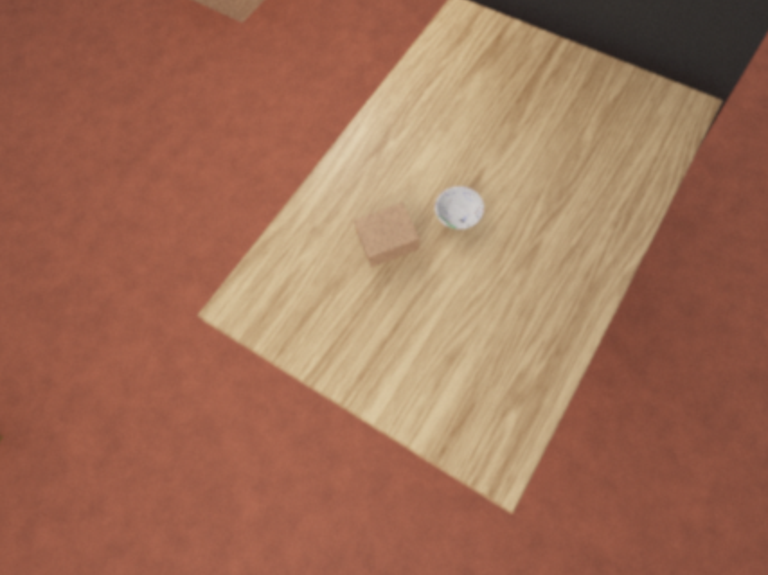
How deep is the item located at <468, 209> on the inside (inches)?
0.8
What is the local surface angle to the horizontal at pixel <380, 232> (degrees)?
0
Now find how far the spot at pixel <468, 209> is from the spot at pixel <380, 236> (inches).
6.7
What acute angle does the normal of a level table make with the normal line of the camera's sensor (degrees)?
24
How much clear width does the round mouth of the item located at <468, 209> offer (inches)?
3.1
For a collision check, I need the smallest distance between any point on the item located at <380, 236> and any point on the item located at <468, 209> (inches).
1.9
